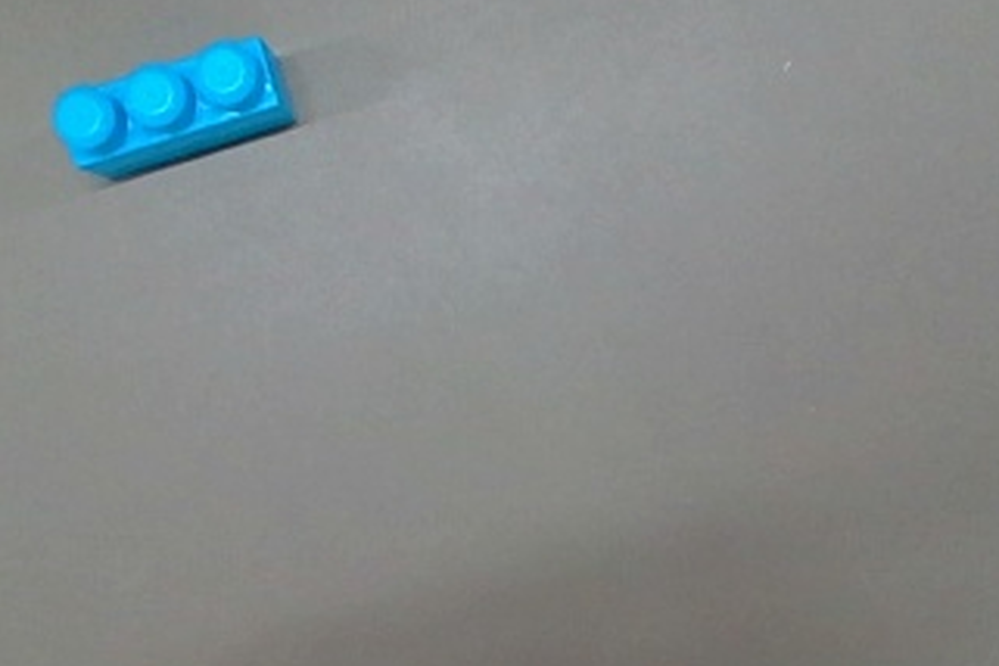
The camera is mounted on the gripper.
Moving the blue three-stud brick at pixel column 169, row 113 away from the photo's centre by pulling: which side is the puller on, right or left? Left
Which way should the camera turn, right or left, for the blue three-stud brick at pixel column 169, row 113 to leave the frame before whatever is at the centre of the current view does? Right
